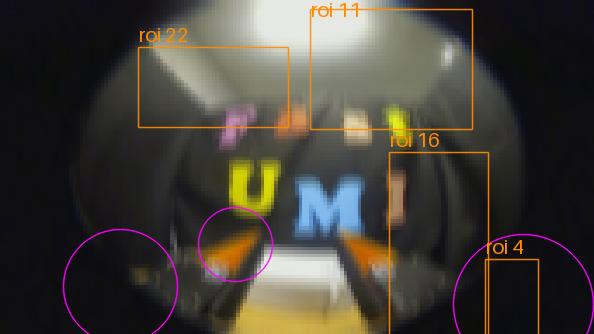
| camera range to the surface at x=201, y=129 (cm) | 93.1 |
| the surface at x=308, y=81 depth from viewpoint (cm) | 177.2 |
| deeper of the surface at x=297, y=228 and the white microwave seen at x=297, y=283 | surface at x=297, y=228 |
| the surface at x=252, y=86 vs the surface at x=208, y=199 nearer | surface at x=208, y=199 |
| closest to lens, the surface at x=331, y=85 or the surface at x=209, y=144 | surface at x=209, y=144 |
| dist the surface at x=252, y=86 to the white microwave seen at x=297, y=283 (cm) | 252.9 |
